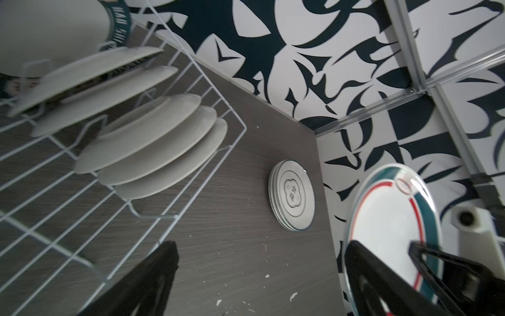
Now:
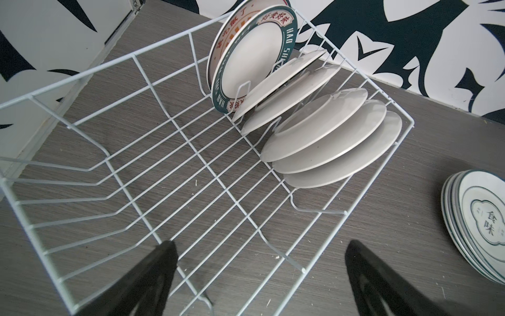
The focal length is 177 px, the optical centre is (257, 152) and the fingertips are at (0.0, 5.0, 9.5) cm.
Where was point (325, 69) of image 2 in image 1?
[163, 68]
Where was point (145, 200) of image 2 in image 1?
out of view
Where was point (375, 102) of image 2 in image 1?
[209, 109]
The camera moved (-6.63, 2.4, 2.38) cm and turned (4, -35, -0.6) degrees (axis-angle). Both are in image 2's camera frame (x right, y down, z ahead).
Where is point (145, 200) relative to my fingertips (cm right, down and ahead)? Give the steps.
In image 1: out of view, so can't triangulate
Estimated depth ≈ 27.7 cm
Right of the camera ≈ -17.5 cm
Down from the camera ≈ 7.1 cm
Offset = (right, down, depth) − fingertips = (-17.5, 7.1, 27.7) − (0.0, 5.0, 9.5) = (-17.5, 2.1, 18.2) cm
Is that point where the fingertips would close? no
